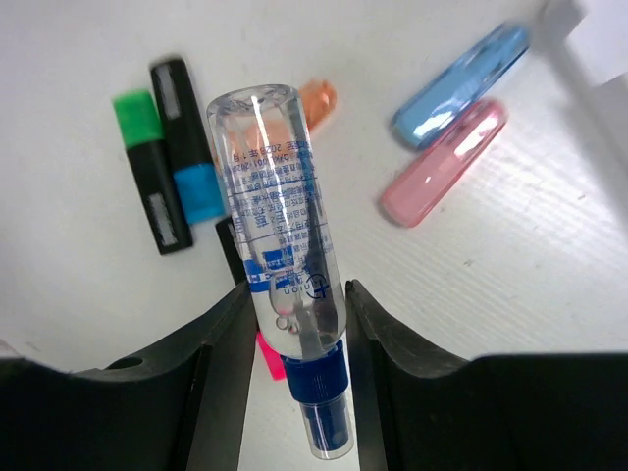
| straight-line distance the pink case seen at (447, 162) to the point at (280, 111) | 128 millimetres |
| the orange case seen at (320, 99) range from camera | 225 millimetres |
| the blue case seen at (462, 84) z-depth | 209 millimetres |
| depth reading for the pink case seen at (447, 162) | 214 millimetres |
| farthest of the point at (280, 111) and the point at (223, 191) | The point at (223, 191) |
